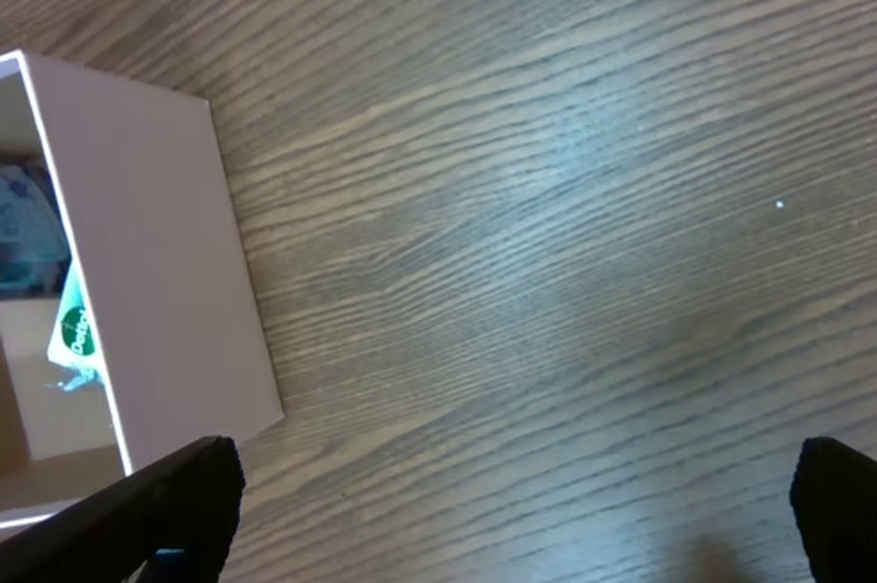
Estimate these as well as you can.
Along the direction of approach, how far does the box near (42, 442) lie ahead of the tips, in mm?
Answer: Approx. 208 millimetres
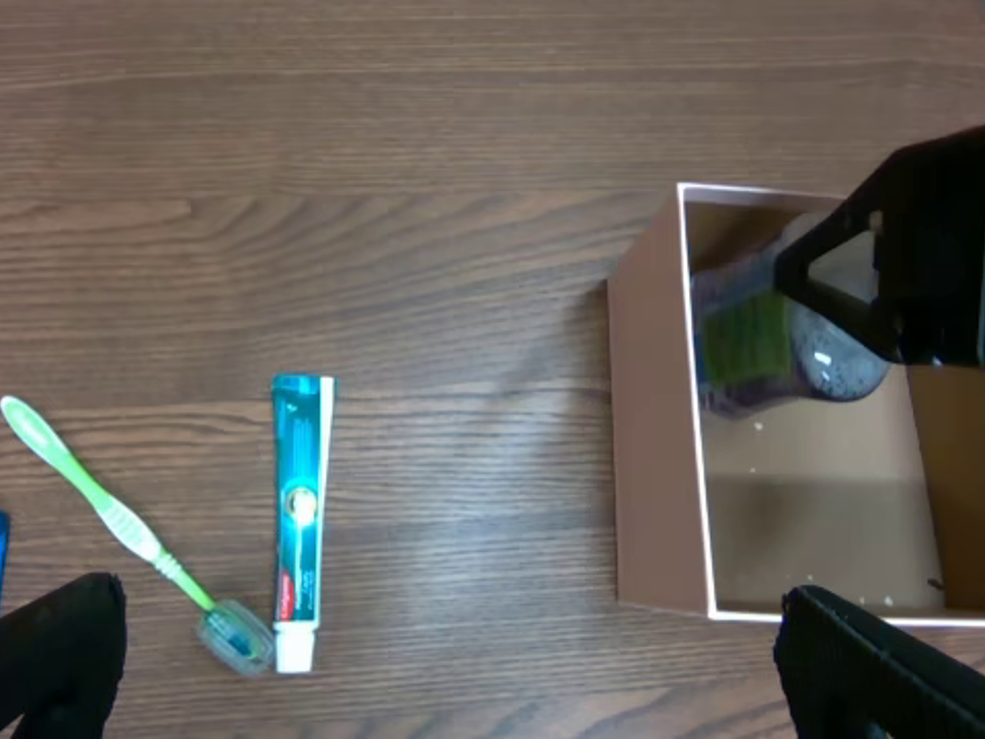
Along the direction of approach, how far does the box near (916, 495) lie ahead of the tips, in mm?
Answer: Approx. 236 millimetres
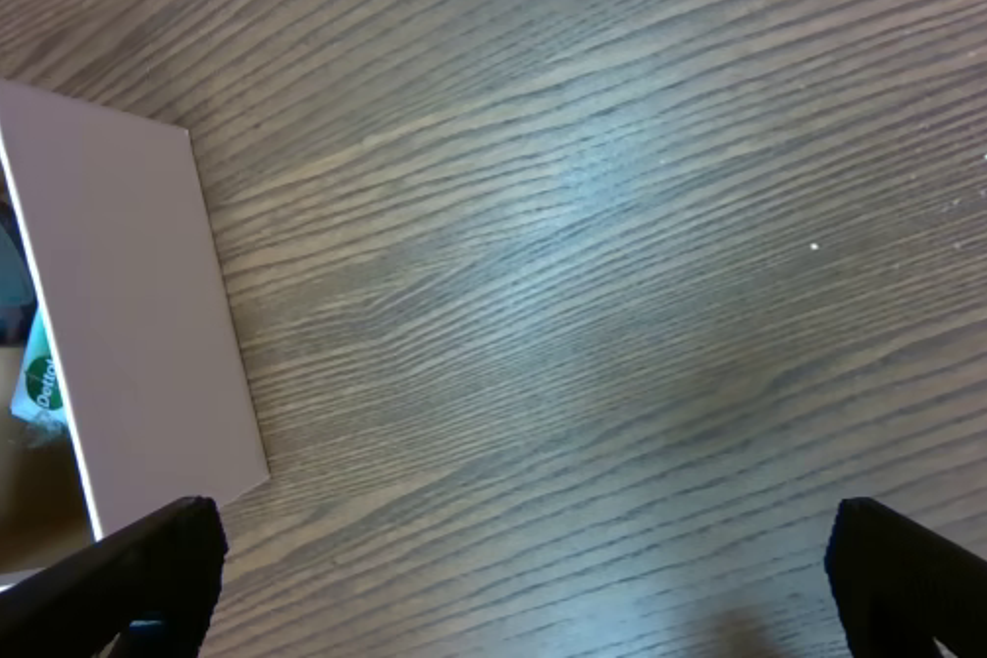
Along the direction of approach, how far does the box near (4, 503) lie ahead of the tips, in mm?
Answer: Approx. 207 millimetres
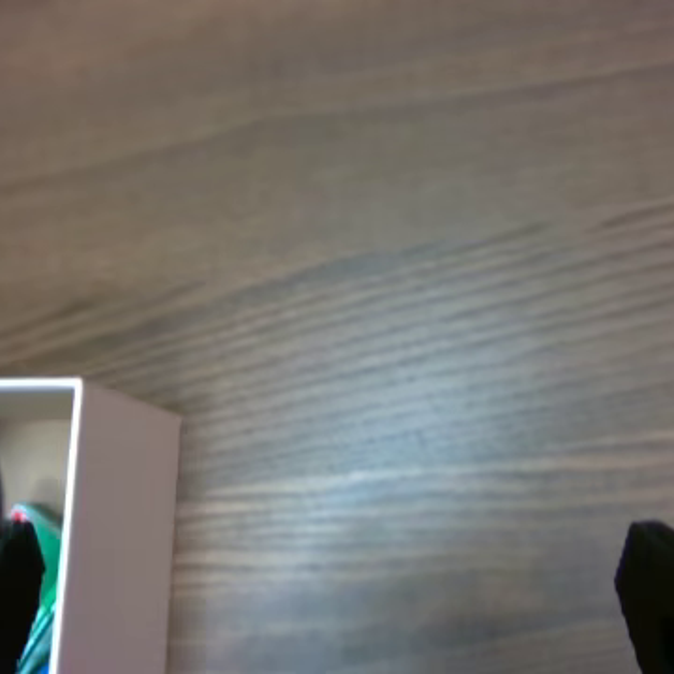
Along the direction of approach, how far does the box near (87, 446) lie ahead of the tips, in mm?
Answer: Approx. 125 millimetres
